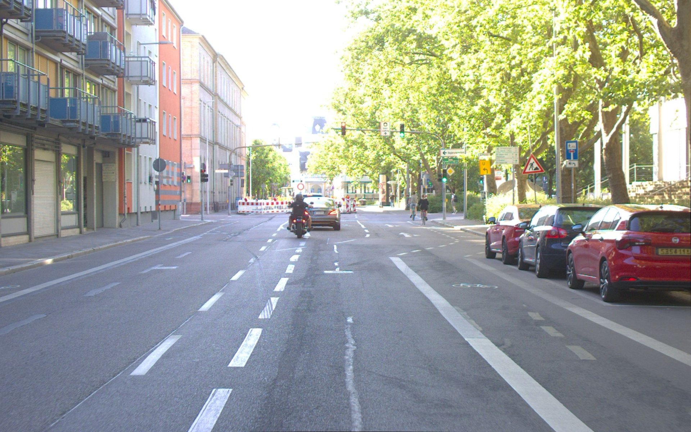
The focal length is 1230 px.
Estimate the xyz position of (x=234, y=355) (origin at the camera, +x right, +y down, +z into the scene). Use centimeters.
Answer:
(-105, 138, 1192)

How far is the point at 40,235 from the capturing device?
38.4m

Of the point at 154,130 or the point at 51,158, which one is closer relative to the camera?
the point at 51,158

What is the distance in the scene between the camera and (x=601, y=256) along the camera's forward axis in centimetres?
1987

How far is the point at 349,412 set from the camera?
887cm

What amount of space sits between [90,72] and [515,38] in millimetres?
16176

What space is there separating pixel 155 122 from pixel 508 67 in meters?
15.9

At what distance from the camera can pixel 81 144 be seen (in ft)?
147

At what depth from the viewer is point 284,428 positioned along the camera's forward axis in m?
8.22

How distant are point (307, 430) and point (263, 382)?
2123 millimetres

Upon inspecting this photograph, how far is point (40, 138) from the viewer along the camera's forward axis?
38.4m

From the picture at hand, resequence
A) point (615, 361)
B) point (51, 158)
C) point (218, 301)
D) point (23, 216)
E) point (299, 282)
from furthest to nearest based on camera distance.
point (51, 158) → point (23, 216) → point (299, 282) → point (218, 301) → point (615, 361)

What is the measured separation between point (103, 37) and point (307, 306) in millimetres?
31483

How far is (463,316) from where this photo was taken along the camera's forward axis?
1615 cm

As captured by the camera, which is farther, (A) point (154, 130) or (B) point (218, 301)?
(A) point (154, 130)

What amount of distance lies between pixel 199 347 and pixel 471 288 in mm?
9494

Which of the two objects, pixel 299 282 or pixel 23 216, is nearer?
pixel 299 282

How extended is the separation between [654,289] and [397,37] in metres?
43.1

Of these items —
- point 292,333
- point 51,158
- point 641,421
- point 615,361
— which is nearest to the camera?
point 641,421

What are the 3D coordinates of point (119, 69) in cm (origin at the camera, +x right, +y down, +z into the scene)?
(-863, -544, 4762)

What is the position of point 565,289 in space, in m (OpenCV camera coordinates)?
(3.84, 1.33, 21.28)

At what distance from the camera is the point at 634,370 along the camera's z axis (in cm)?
1140

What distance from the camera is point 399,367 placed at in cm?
1131
